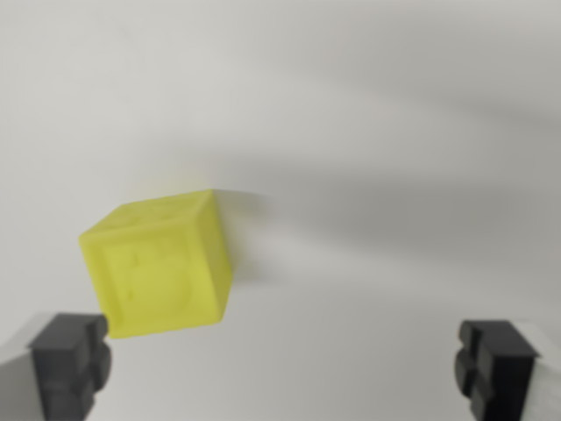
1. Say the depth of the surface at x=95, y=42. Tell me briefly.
I'd estimate 22.4 centimetres.
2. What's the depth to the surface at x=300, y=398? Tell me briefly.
That's 28.2 centimetres.
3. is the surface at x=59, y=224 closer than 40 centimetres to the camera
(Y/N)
Y
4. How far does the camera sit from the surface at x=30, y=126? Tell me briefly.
About 23.5 centimetres.
